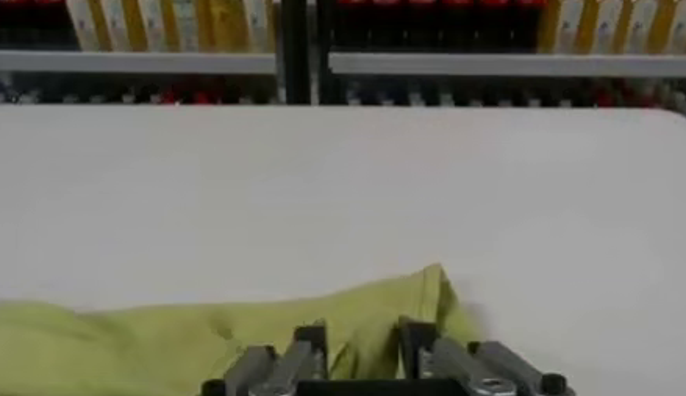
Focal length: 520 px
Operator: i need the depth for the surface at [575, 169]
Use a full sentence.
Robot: Judging by eye, the surface at [575, 169] is 47.1 cm from the camera.
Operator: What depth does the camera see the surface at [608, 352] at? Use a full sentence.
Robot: Relative to the camera, the surface at [608, 352] sits at a depth of 28.1 cm.
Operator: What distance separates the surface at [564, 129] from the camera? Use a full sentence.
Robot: The camera sees the surface at [564, 129] at a depth of 55.4 cm.
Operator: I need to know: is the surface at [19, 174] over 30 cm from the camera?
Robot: Yes
